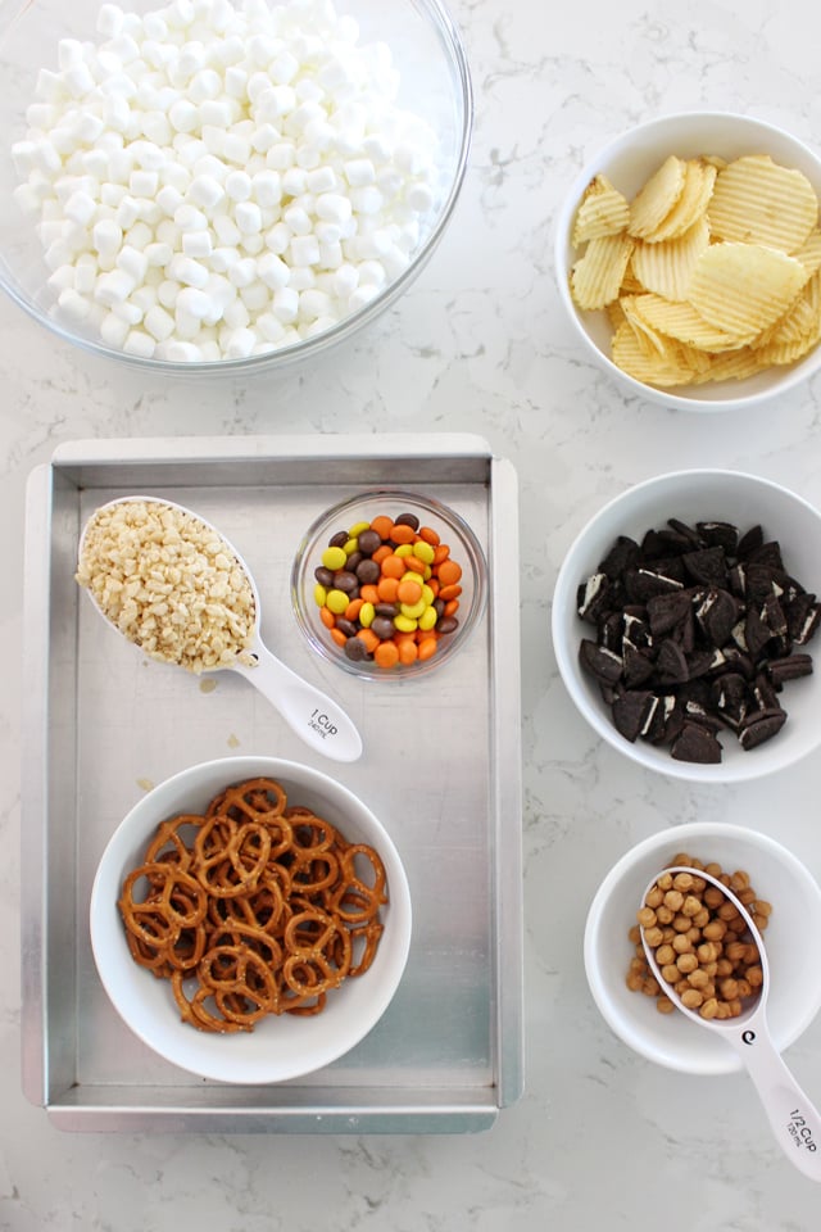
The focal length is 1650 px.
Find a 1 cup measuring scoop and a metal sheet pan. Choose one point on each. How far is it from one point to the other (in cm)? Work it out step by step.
1 cup measuring scoop: pixel (228, 608), depth ≈ 82.3 cm
Metal sheet pan: pixel (181, 727), depth ≈ 85.1 cm
Gap in the image plane ≈ 6.7 cm
Depth gap = 85.1 − 82.3 = 2.8 cm
Total distance = √(gap in the image plane² + depth gap²) = √(6.7² + 2.8²) = 7.3 cm
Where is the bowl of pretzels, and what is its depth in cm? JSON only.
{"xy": [249, 920], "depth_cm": 81.6}
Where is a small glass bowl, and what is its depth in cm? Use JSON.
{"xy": [394, 510], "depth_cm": 86.4}
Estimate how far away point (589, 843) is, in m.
0.87
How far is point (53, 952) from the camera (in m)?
0.83
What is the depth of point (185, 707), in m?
0.85
